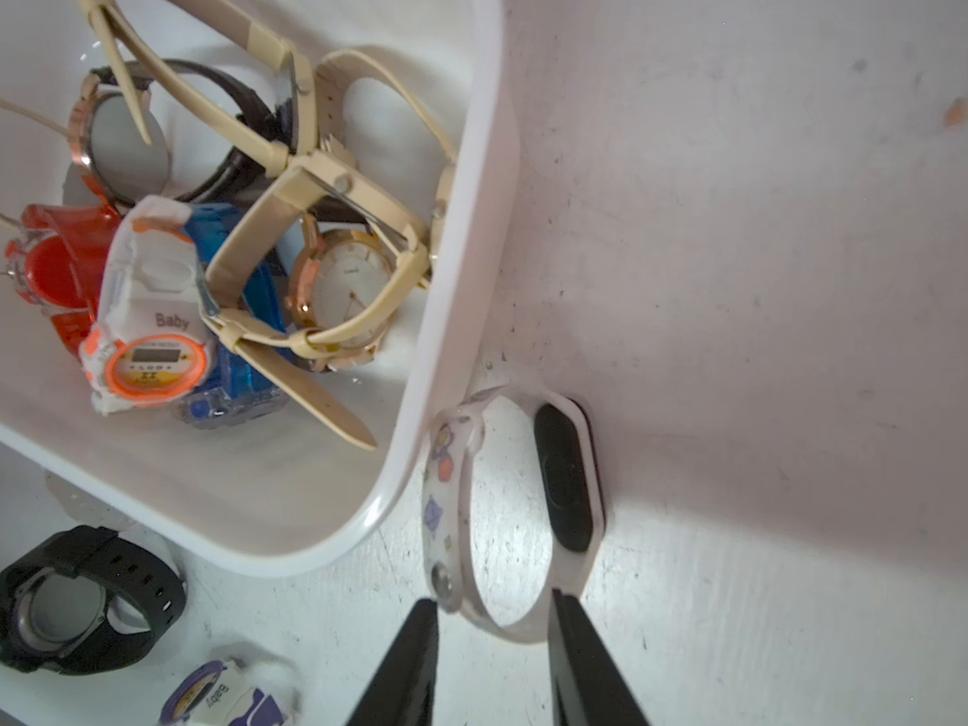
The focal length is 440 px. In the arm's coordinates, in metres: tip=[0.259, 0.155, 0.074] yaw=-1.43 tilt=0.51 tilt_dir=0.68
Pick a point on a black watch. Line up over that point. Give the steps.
Black watch: pixel (46, 615)
Where the gripper would land: (551, 529)
Offset right in the picture ≈ -0.232 m
Offset up in the picture ≈ -0.059 m
Picture right, in the arm's axes = (cos(yaw), sin(yaw)) = (cos(-1.43), sin(-1.43)) = (0.140, -0.990)
Picture up, in the arm's axes = (-sin(yaw), cos(yaw)) = (0.990, 0.140)
Move = offset right × picture right + offset up × picture up = -0.232 × (0.140, -0.990) + (-0.059) × (0.990, 0.140) = (-0.091, 0.221) m
New position = tip + move = (0.259, 0.155) + (-0.091, 0.221) = (0.168, 0.376) m
Distance to move = √((-0.091)² + 0.221²) = 0.239 m
Lined up already (within 0.02 m)? 0.239 ≥ 0.02, so no
